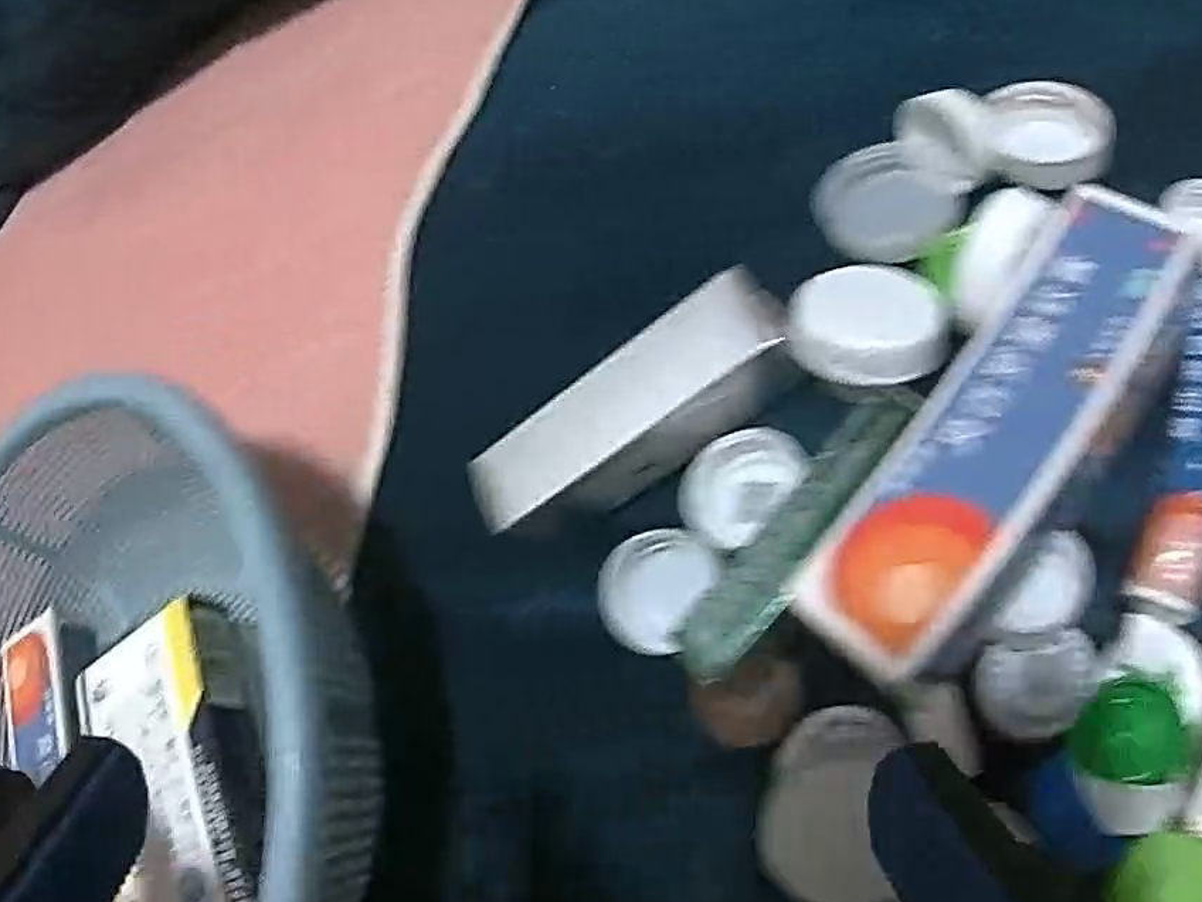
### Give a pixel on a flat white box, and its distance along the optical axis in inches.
(637, 416), 8 in

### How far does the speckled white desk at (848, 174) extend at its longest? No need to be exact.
There isn't a speckled white desk in this view.

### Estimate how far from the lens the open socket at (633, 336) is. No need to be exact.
I can't find the open socket in this picture.

